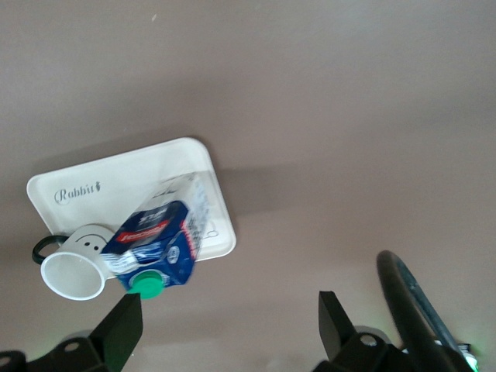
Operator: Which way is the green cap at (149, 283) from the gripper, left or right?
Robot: left
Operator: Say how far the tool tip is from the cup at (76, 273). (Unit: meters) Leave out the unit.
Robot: 0.442
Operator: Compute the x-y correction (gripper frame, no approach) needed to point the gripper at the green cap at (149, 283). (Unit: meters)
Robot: 0.088 left and 0.051 down
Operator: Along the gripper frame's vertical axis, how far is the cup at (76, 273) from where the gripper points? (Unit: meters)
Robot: 0.122 down
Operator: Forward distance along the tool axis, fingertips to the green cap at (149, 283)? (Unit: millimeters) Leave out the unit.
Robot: 128
